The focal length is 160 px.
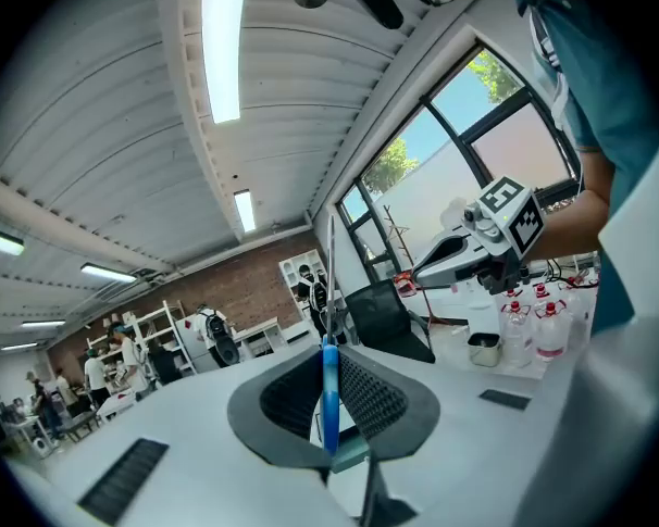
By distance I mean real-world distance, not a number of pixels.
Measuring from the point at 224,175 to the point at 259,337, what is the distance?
3587 millimetres

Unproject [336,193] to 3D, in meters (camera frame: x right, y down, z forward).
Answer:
(0.151, -1.478, 3.333)

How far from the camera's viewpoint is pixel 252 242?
382.9 centimetres

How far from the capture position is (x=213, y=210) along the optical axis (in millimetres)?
2413

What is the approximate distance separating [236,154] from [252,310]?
11.354ft

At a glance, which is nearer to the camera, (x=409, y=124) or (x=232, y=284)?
(x=409, y=124)

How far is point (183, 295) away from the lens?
3267 mm

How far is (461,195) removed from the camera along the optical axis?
1.548 meters

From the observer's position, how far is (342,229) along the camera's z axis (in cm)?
384.5

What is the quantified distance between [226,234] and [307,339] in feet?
10.504

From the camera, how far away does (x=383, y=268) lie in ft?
11.436

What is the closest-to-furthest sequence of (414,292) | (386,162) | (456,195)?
(456,195) < (386,162) < (414,292)

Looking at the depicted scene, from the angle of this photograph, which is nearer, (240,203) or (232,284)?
(240,203)

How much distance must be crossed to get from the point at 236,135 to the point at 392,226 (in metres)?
2.152

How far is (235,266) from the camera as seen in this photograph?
3884mm

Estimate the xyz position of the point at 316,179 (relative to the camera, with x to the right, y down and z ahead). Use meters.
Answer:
(-0.247, -1.676, 3.077)

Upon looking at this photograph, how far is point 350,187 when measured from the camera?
324.4 cm

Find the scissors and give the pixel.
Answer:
(328, 403)
